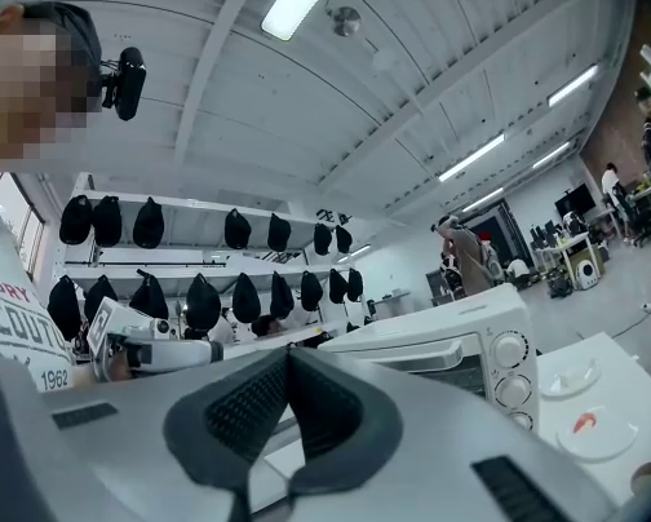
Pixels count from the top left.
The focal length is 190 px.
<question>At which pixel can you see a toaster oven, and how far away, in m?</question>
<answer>(448, 344), 0.3 metres</answer>
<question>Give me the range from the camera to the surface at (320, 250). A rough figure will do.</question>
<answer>1.5 metres</answer>
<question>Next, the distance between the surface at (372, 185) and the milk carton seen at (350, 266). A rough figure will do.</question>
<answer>no milk carton in view</answer>
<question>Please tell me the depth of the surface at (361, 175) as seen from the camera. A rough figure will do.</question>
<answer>2.9 metres</answer>
